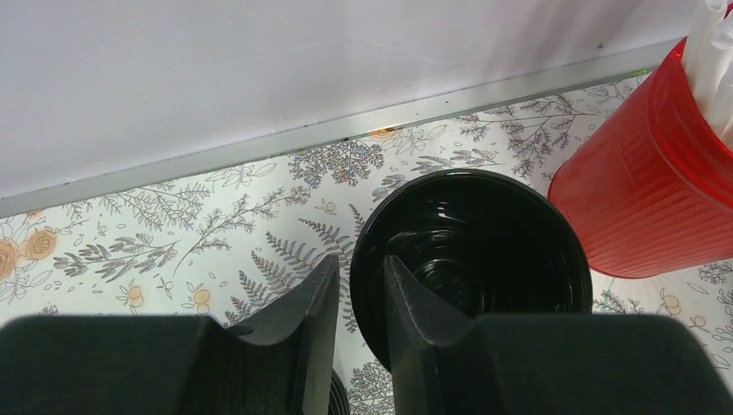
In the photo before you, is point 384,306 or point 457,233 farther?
point 457,233

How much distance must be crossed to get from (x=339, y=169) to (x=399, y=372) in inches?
9.62

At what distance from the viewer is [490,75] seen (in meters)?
0.34

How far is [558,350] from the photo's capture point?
0.03 m

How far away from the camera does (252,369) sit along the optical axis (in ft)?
0.15

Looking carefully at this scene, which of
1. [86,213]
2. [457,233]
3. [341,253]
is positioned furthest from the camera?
[86,213]

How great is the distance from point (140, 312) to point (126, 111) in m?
0.16

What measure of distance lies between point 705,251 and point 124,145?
1.350 feet

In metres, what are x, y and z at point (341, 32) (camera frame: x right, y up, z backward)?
(-0.018, 0.121, -0.249)

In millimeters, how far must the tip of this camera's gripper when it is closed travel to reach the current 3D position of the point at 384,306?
23

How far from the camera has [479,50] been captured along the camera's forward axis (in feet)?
0.98

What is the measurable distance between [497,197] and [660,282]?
0.653ft

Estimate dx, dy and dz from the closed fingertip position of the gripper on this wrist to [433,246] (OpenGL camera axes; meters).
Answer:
(0.034, 0.001, -0.035)

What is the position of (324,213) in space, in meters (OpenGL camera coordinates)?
(-0.036, -0.002, -0.306)

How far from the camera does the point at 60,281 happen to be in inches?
12.17

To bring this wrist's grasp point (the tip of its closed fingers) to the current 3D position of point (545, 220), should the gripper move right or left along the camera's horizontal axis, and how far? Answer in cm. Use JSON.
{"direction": "right", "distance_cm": 7.4}

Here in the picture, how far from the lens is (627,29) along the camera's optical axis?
312 millimetres

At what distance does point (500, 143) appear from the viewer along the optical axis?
0.31 metres

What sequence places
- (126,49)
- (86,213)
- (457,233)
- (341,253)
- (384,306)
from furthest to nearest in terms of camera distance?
(86,213) → (341,253) → (126,49) → (457,233) → (384,306)

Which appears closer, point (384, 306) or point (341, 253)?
point (384, 306)

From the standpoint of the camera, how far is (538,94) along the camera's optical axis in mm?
331

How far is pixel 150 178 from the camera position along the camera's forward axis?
34.0cm

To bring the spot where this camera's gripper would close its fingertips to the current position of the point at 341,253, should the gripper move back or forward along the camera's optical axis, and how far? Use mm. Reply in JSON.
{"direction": "forward", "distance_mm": 146}

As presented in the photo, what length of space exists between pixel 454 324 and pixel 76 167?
1.272 feet

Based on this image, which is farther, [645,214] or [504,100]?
[504,100]

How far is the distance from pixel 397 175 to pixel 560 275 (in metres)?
0.18

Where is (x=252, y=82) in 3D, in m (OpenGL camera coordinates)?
(-0.087, 0.097, -0.278)
